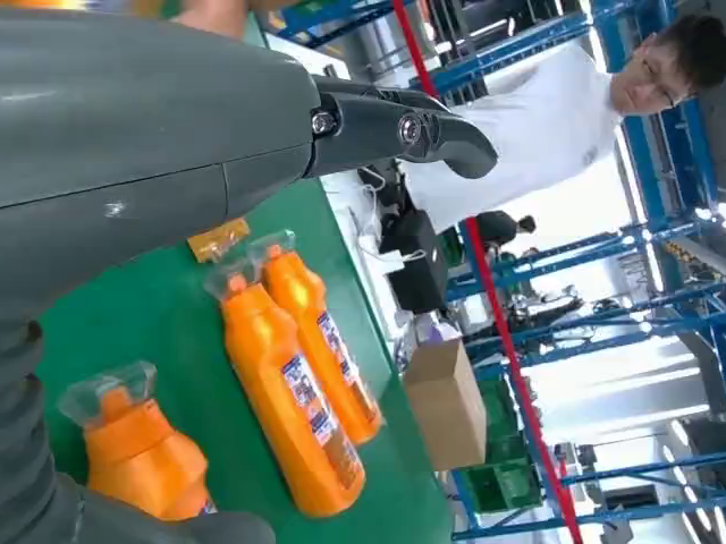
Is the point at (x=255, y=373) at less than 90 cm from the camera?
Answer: yes
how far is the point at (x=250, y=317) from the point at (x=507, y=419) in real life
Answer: About 233.0 cm, straight-line.
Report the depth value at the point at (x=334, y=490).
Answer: Somewhere near 49.7 cm.
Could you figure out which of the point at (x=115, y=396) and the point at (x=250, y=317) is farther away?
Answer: Looks like the point at (x=250, y=317).
